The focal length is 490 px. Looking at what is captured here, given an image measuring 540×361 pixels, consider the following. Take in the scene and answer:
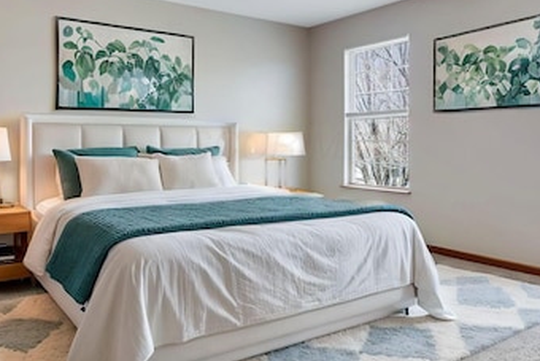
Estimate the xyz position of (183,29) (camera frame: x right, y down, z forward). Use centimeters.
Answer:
(-87, -154, 487)

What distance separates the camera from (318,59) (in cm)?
580

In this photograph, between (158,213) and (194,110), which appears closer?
(158,213)

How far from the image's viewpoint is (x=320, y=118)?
5.82 m

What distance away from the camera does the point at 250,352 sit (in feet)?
8.11

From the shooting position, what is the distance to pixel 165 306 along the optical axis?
213 centimetres

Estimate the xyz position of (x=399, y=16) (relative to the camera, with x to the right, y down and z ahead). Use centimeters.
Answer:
(132, -167, 481)

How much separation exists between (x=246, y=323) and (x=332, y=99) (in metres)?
3.75

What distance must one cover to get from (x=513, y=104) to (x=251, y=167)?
2.75 metres

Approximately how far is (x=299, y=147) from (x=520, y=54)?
7.45ft

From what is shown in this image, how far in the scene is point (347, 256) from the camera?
269 cm

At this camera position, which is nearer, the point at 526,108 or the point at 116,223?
the point at 116,223

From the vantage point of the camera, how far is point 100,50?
14.4 feet

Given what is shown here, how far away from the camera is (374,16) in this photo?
507cm

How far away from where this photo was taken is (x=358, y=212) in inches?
117

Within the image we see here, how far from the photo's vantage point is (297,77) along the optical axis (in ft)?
19.1

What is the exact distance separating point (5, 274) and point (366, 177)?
3.56 meters

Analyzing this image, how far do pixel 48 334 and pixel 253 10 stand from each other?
3665mm

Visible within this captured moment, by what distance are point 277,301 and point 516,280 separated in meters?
2.29

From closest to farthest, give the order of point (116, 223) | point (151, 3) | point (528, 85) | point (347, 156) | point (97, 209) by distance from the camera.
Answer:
1. point (116, 223)
2. point (97, 209)
3. point (528, 85)
4. point (151, 3)
5. point (347, 156)

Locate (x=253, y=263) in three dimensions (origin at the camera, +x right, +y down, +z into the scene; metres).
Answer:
(-0.08, 0.39, 2.38)

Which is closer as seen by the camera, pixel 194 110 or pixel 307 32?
pixel 194 110

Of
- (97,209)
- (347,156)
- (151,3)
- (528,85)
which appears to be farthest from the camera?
(347,156)
